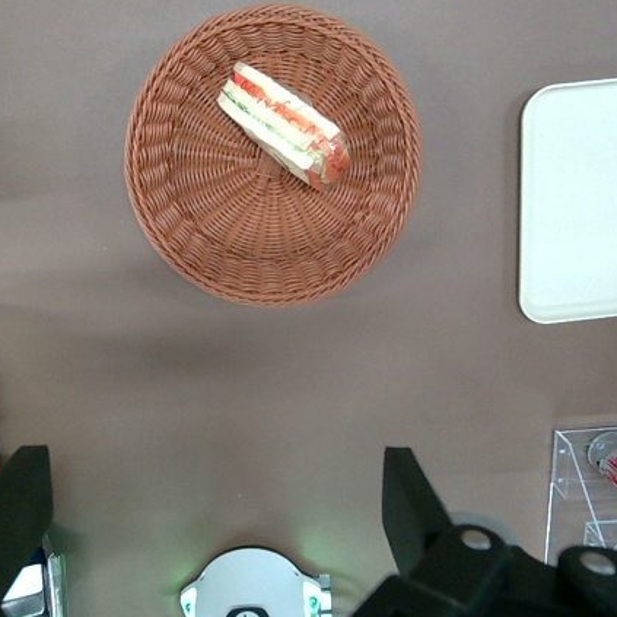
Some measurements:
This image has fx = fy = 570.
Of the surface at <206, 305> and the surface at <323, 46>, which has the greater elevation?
The surface at <323, 46> is higher.
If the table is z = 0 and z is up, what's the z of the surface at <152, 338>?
Its height is 0.0 cm.
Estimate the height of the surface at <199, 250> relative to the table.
It's 2.6 cm up.
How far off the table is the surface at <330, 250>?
Its height is 2.5 cm.
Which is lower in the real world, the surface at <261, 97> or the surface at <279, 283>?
It's the surface at <279, 283>.
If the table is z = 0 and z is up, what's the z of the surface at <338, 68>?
It's 2.4 cm up.
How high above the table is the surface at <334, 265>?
Its height is 3.9 cm.
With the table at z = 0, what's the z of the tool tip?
The drop is 48.0 cm.
